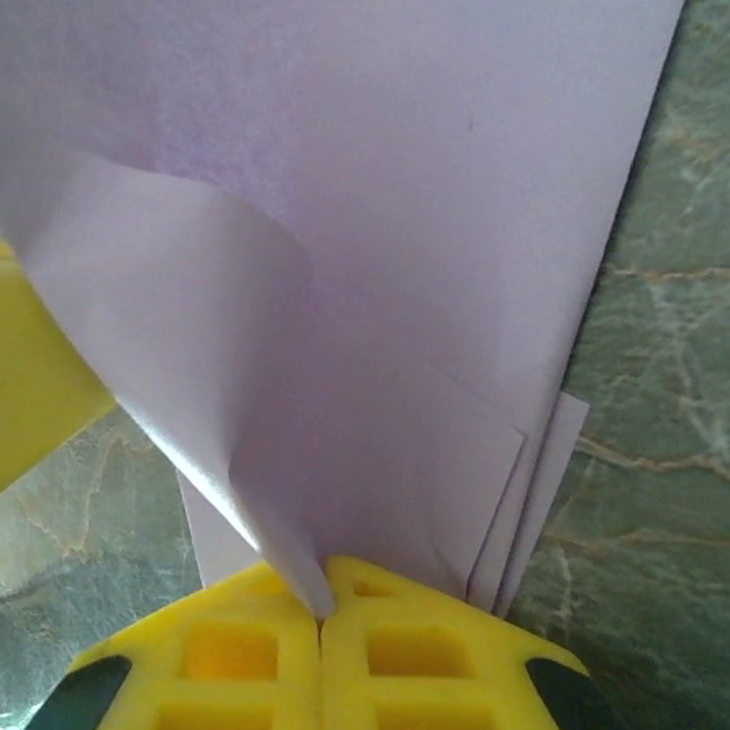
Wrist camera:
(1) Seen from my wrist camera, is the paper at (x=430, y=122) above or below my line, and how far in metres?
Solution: 0.062 metres up.
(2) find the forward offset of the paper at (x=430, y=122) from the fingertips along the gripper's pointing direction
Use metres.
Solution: Roughly 0.023 metres.
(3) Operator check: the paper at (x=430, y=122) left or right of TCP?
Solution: Right.
